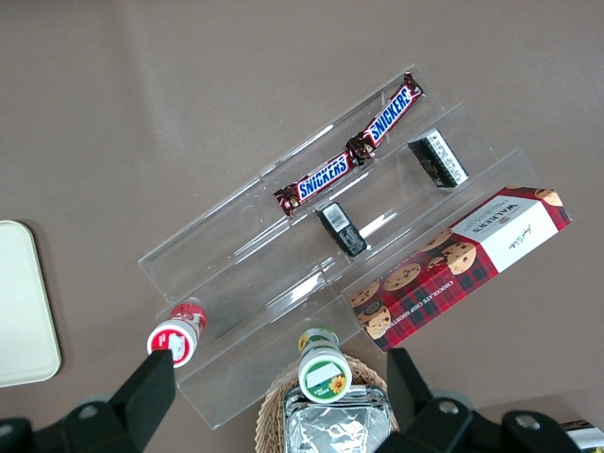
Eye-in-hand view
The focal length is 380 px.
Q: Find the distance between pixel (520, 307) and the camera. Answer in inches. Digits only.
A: 23.9
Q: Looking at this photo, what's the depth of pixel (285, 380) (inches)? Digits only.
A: 21.0
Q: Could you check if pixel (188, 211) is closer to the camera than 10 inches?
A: no
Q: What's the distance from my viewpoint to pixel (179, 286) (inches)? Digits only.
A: 22.9
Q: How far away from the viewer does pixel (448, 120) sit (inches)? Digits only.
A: 22.1
